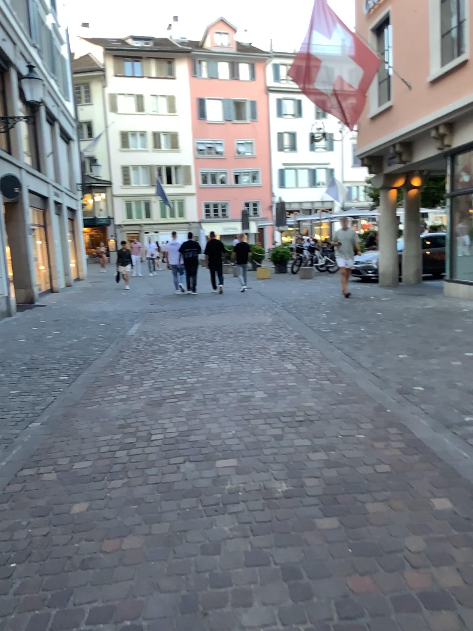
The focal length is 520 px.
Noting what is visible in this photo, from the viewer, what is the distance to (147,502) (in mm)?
2662

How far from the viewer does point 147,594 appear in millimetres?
1953

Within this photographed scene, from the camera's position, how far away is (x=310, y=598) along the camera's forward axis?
6.12ft

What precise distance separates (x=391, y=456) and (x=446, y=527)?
78 centimetres

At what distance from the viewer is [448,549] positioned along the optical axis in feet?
6.98

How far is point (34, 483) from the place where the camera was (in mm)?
3018

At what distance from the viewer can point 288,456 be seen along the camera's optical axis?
313 cm

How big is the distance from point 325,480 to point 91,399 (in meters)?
2.51

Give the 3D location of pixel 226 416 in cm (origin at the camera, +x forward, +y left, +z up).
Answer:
(390, 7, -81)

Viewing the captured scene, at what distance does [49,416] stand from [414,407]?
2.86 metres

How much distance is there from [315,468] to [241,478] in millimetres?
426

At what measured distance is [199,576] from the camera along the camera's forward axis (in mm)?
2035

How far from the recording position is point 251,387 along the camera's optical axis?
15.1 feet

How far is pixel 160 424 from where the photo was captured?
3.83 meters

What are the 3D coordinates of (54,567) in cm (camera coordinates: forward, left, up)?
(216, 75, -107)

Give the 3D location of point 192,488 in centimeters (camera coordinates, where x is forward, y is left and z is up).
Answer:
(279, 23, -96)
